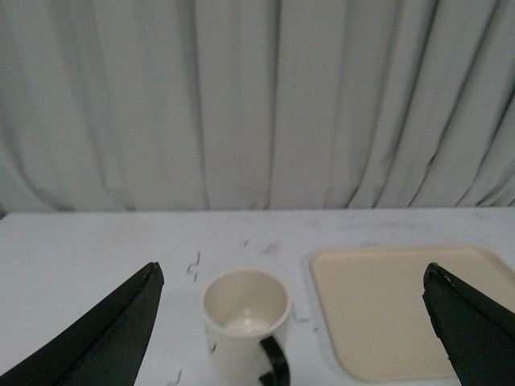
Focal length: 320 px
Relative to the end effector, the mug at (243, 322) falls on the left.
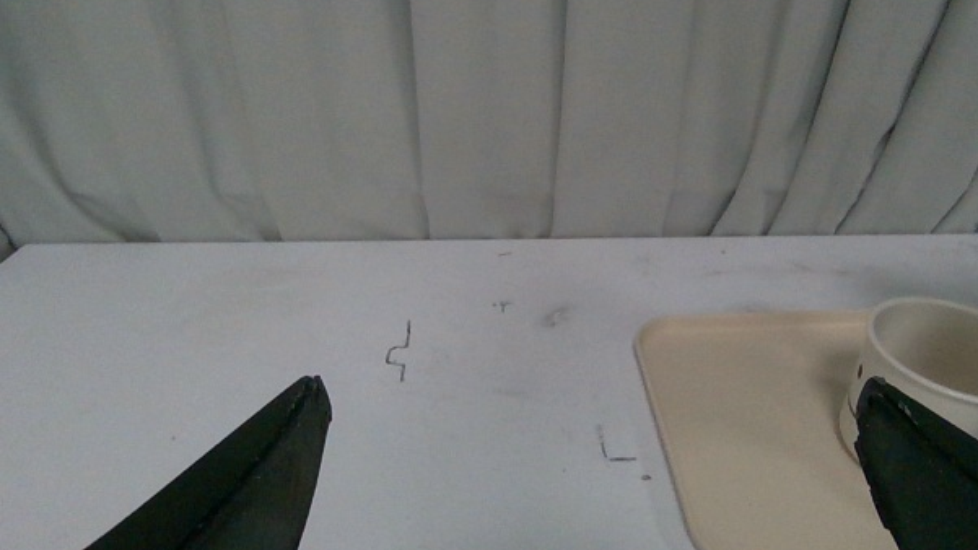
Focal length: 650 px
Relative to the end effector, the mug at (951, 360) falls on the right.
